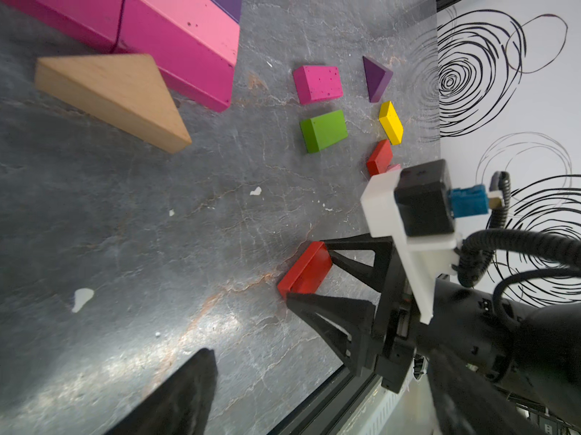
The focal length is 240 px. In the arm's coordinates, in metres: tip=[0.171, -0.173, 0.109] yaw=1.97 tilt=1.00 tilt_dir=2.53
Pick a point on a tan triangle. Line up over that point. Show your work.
Tan triangle: at (113, 86)
Where the gripper would land: (194, 304)
Gap right in the image ≈ -0.046 m
Gap up in the image ≈ 0.104 m
Image right, in the arm's axes = (cos(yaw), sin(yaw)) = (cos(1.97), sin(1.97)) = (-0.389, 0.921)
Image up, in the arm's axes = (-sin(yaw), cos(yaw)) = (-0.921, -0.389)
Move = gap right × image right + gap up × image up = -0.046 × (-0.389, 0.921) + 0.104 × (-0.921, -0.389) = (-0.078, -0.083) m
Target = tip + move = (0.171, -0.173) + (-0.078, -0.083) = (0.093, -0.256) m
Distance to move = √((-0.078)² + (-0.083)²) = 0.114 m
Lined up to begin with (within 0.02 m)? 0.114 ≥ 0.02, so no
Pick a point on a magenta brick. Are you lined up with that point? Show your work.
Magenta brick: at (317, 80)
Where the gripper would land: (194, 304)
Gap right in the image ≈ 0.110 m
Gap up in the image ≈ 0.175 m
Image right, in the arm's axes = (cos(yaw), sin(yaw)) = (cos(1.97), sin(1.97)) = (-0.389, 0.921)
Image up, in the arm's axes = (-sin(yaw), cos(yaw)) = (-0.921, -0.389)
Move = gap right × image right + gap up × image up = 0.110 × (-0.389, 0.921) + 0.175 × (-0.921, -0.389) = (-0.204, 0.033) m
Target = tip + move = (0.171, -0.173) + (-0.204, 0.033) = (-0.033, -0.140) m
Distance to move = √((-0.204)² + 0.033²) = 0.207 m
Lined up (within 0.02 m)? 0.207 ≥ 0.02, so no
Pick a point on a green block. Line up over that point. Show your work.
Green block: at (324, 130)
Where the gripper would land: (194, 304)
Gap right in the image ≈ 0.120 m
Gap up in the image ≈ 0.133 m
Image right, in the arm's axes = (cos(yaw), sin(yaw)) = (cos(1.97), sin(1.97)) = (-0.389, 0.921)
Image up, in the arm's axes = (-sin(yaw), cos(yaw)) = (-0.921, -0.389)
Move = gap right × image right + gap up × image up = 0.120 × (-0.389, 0.921) + 0.133 × (-0.921, -0.389) = (-0.169, 0.059) m
Target = tip + move = (0.171, -0.173) + (-0.169, 0.059) = (0.002, -0.114) m
Distance to move = √((-0.169)² + 0.059²) = 0.179 m
Lined up to begin with (within 0.02 m)? 0.179 ≥ 0.02, so no
